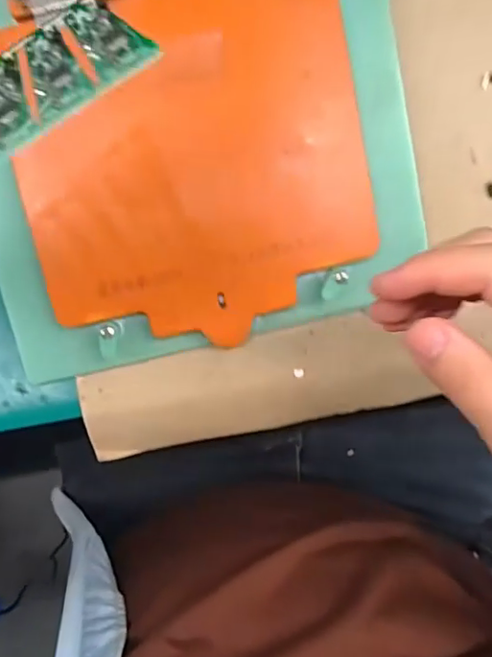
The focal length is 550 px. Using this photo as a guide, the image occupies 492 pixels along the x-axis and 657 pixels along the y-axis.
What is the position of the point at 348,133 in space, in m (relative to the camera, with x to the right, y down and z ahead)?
(0.057, -0.108, 0.332)

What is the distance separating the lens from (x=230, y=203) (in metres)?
0.331

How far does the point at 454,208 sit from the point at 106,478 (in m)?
0.396

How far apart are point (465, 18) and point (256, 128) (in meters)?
0.159

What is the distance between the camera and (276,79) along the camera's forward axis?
32.5 centimetres

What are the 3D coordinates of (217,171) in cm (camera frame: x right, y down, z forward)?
(-1.7, -8.8, 32.7)

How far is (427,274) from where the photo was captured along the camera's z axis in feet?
0.758

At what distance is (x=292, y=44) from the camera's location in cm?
32.4

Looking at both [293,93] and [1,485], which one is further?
[1,485]

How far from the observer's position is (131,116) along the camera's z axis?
0.316 meters

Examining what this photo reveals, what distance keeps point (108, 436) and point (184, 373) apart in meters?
0.066

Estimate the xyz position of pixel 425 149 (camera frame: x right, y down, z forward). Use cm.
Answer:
(11.2, -11.0, 36.9)

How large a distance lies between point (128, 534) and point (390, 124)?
0.363 metres

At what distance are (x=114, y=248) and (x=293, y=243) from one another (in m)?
0.105

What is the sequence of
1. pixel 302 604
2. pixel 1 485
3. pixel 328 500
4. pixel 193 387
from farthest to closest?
pixel 1 485 → pixel 328 500 → pixel 193 387 → pixel 302 604

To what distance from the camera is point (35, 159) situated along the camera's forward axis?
0.313m

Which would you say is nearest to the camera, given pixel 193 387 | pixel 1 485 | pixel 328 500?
pixel 193 387

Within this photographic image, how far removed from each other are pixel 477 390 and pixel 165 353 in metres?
0.187

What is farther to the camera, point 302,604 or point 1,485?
point 1,485

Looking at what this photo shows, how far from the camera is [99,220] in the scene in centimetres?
32.3

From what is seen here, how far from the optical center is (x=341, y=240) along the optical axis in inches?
13.20

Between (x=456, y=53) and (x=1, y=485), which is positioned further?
(x=1, y=485)

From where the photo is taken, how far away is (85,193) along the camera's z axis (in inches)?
12.57
